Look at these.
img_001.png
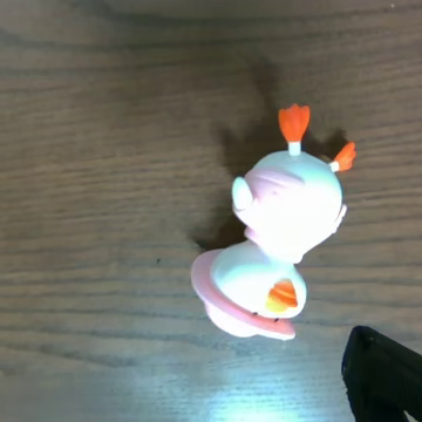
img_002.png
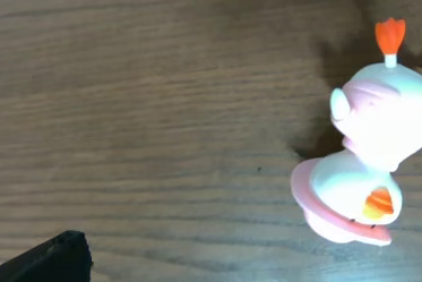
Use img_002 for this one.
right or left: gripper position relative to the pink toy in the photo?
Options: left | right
left
